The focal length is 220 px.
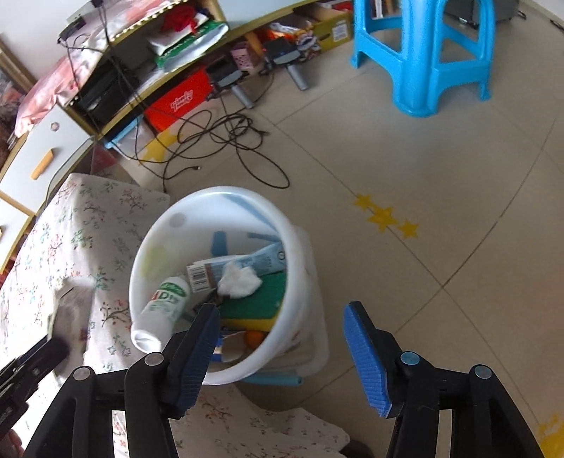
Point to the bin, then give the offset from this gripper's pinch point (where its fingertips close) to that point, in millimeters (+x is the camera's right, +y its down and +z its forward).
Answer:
(140, 254), offset (-165, -14, 120)

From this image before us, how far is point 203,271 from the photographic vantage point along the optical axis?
269 mm

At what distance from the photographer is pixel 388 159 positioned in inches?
20.75

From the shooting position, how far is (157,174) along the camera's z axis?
69.7cm

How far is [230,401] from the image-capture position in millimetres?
250

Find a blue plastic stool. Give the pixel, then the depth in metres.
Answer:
(423, 53), 0.392 metres

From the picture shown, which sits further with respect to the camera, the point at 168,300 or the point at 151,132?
the point at 151,132

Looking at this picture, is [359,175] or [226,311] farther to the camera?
[359,175]

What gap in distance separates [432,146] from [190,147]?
2.337ft

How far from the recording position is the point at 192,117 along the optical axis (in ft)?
2.52

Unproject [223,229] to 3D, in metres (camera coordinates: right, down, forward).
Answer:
(-0.074, -0.007, 0.304)

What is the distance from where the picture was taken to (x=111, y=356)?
0.21 meters

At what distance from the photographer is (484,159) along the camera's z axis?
0.47m

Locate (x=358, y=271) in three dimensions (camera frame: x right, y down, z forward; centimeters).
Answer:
(14.9, 7.0, 45.6)

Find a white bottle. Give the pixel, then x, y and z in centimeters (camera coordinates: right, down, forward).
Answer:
[162,306], at (-11.9, 7.1, 21.5)

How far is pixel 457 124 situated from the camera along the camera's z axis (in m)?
0.52

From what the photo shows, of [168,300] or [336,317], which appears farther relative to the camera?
[336,317]

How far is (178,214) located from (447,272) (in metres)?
0.49

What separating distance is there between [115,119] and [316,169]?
645 mm

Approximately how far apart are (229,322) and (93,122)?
0.79 meters

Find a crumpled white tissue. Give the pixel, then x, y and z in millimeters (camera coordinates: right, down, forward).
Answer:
(239,279), at (-47, 49, 262)
